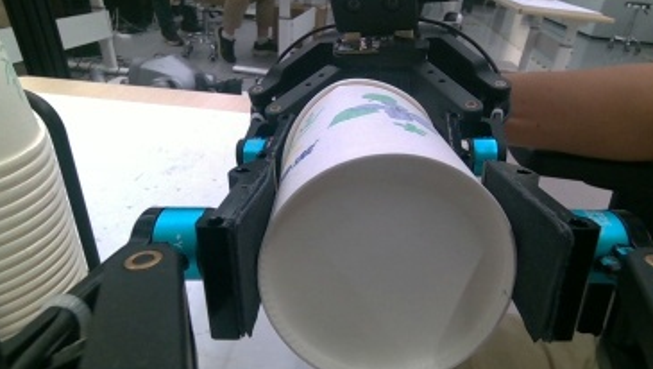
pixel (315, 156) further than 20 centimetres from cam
No.
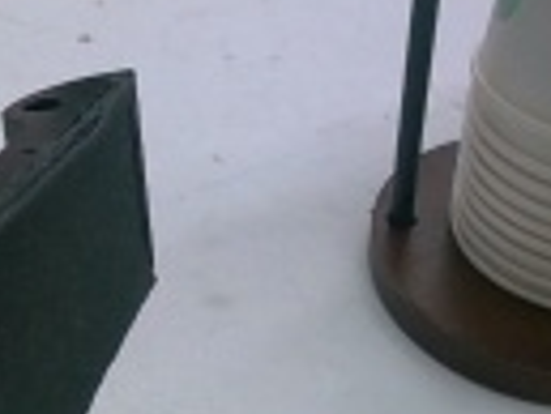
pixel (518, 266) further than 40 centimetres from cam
No.
